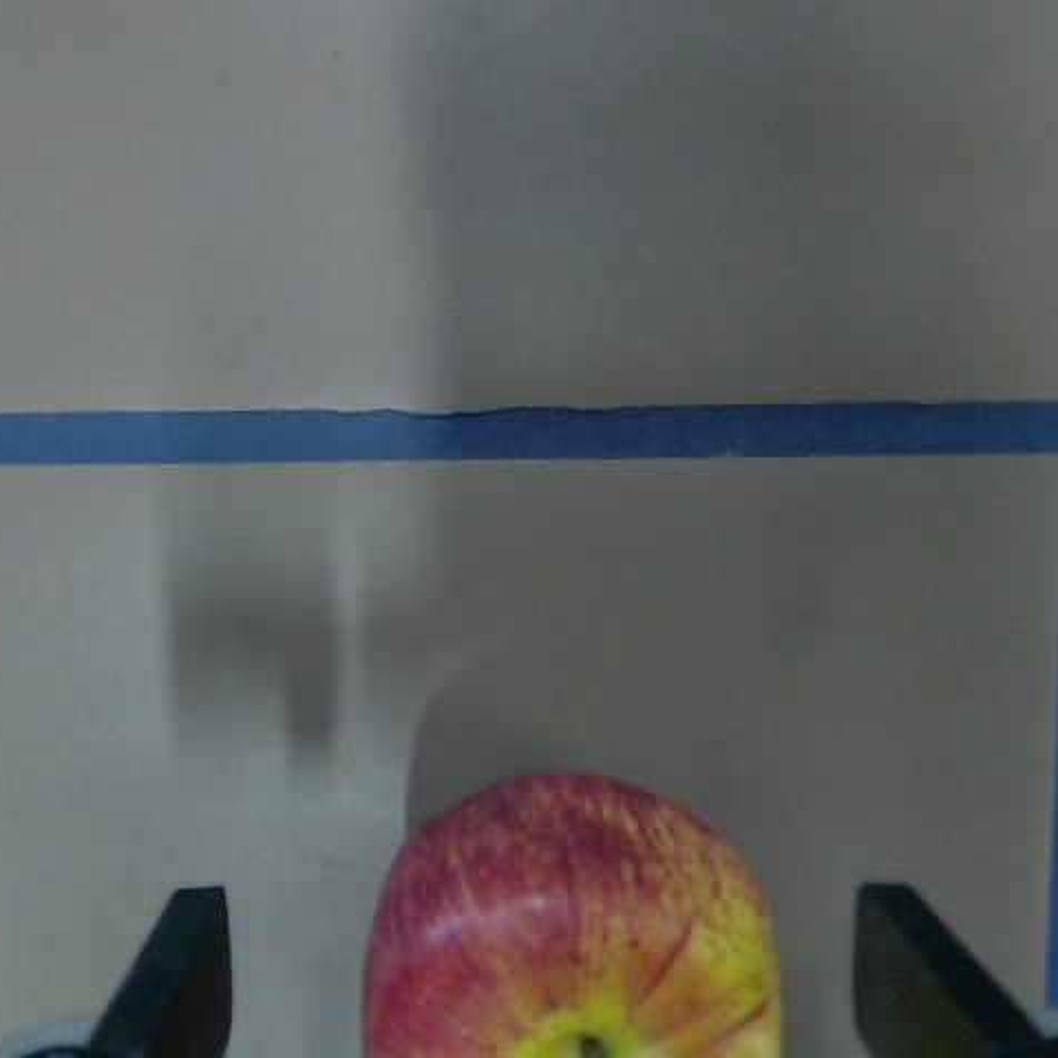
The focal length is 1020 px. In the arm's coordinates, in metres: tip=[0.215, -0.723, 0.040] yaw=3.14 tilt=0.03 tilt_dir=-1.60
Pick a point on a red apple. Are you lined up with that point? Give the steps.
Red apple: pixel (562, 915)
Going straight down, the gripper lands at: (546, 898)
Gap right in the picture ≈ 0.001 m
Gap up in the picture ≈ 0.006 m
Picture right, in the arm's axes = (cos(yaw), sin(yaw)) = (cos(3.14), sin(3.14)) = (-1.000, 0.002)
Picture up, in the arm's axes = (-sin(yaw), cos(yaw)) = (-0.002, -1.000)
Move = gap right × picture right + gap up × picture up = 0.001 × (-1.000, 0.002) + 0.006 × (-0.002, -1.000) = (-0.001, -0.006) m
Goal = tip + move = (0.215, -0.723) + (-0.001, -0.006) = (0.214, -0.729) m
Length of the move = √((-0.001)² + (-0.006)²) = 0.006 m
Lined up (within 0.02 m)? 0.006 < 0.02, so yes
